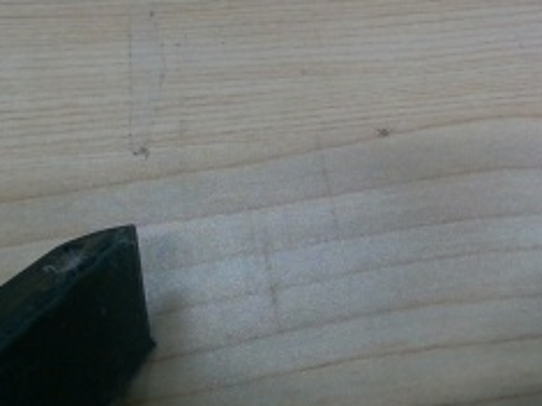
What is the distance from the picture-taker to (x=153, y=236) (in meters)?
0.109

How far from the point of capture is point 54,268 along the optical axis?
7.2 cm

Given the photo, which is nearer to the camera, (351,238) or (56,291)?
(56,291)

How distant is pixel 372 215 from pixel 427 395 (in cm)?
3.8

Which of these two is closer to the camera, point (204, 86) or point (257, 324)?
point (257, 324)

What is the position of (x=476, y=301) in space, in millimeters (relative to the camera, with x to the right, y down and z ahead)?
(40, 19, 93)

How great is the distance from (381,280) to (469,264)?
1.8 cm

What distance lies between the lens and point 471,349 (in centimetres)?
8.9

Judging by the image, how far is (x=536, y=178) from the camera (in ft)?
0.339

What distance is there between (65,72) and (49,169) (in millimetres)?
28

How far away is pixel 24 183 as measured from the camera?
11.9 cm

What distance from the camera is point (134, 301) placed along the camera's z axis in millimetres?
82

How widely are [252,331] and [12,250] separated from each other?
54 millimetres

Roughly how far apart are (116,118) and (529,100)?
0.321 feet

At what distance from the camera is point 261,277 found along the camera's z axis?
10.1 centimetres

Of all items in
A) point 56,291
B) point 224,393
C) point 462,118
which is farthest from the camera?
point 462,118

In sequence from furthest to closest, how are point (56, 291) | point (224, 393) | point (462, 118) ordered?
point (462, 118), point (224, 393), point (56, 291)

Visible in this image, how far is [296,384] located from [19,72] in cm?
10.3

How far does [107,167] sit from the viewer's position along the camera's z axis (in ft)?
0.389

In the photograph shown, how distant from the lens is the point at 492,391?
85 millimetres

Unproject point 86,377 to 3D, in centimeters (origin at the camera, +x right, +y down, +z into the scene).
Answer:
(-2.5, 2.4, 7.1)

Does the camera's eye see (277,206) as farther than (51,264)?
Yes

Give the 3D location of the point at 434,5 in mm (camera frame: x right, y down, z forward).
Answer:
(44, -52, 131)
